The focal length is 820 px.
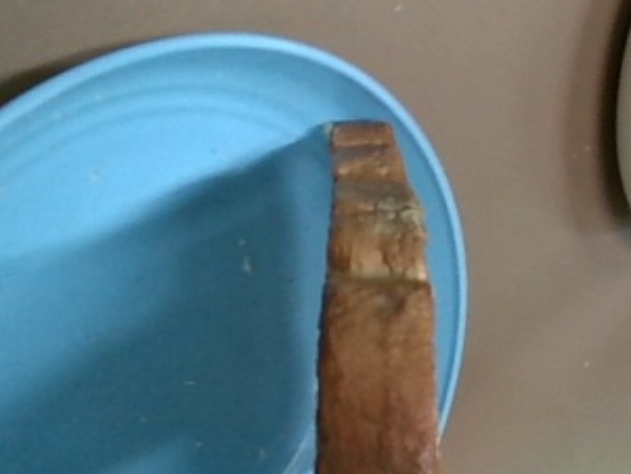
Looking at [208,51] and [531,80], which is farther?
[531,80]

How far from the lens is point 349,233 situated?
0.15 metres

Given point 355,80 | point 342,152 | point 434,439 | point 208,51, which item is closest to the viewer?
point 434,439

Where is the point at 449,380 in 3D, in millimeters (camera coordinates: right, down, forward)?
(47, 50, 278)

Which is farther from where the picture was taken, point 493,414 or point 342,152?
point 493,414

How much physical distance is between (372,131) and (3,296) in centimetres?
9.5

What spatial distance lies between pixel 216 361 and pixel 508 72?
6.60 inches

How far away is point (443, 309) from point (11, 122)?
0.485ft

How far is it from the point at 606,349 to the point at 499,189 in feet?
0.55

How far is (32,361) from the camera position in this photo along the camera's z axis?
204mm

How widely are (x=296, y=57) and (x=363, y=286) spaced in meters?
0.11

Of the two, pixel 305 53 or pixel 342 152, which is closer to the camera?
pixel 342 152

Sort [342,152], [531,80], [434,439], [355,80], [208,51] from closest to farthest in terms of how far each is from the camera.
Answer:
[434,439] < [342,152] < [208,51] < [355,80] < [531,80]

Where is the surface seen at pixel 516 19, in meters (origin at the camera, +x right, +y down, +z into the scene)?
(0.080, -0.087, 0.318)

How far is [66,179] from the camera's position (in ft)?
0.65

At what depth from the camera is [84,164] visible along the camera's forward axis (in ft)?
0.66

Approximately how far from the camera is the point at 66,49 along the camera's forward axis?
0.20 meters

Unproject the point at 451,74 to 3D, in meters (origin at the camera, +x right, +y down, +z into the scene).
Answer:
(0.051, -0.060, 0.298)

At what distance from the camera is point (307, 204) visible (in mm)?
253

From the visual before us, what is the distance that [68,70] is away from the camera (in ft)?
0.67

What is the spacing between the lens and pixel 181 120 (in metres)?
0.22

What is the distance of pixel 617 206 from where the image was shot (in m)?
0.42

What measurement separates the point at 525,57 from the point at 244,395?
7.03 inches
